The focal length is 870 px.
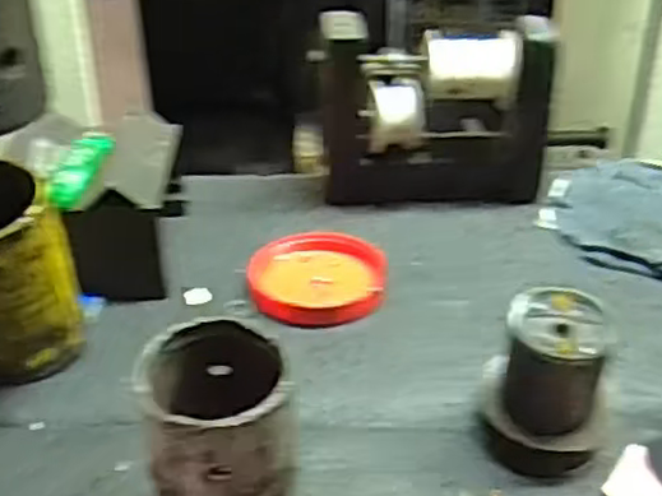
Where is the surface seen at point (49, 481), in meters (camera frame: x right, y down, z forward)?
(-0.149, 0.124, 0.450)

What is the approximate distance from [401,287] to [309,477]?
0.178m

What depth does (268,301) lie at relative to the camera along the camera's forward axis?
568mm

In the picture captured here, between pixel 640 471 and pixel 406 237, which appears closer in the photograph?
pixel 640 471

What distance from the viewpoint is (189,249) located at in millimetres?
627

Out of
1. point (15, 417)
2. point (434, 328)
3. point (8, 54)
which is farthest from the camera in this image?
point (434, 328)

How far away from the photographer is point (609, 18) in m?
1.122

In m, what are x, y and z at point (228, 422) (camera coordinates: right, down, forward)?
(-0.041, 0.070, 0.344)

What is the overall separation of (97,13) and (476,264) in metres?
0.632

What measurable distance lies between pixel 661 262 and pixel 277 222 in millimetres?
273

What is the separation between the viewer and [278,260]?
23.50 inches

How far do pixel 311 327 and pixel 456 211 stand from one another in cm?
18.6

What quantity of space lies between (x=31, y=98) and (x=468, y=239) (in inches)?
12.93

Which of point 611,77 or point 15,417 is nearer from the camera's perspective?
point 15,417

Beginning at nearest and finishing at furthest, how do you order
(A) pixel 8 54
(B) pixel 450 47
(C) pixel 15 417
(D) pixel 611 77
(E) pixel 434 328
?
(A) pixel 8 54, (C) pixel 15 417, (E) pixel 434 328, (B) pixel 450 47, (D) pixel 611 77

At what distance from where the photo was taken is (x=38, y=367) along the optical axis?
510 millimetres

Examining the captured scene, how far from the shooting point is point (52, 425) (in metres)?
0.489

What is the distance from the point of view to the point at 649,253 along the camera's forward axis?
0.617m

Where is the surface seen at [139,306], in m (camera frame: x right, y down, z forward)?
(-0.128, 0.039, 0.574)

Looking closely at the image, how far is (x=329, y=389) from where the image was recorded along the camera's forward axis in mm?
514

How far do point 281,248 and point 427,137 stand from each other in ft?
0.476

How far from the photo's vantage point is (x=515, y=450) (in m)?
0.463
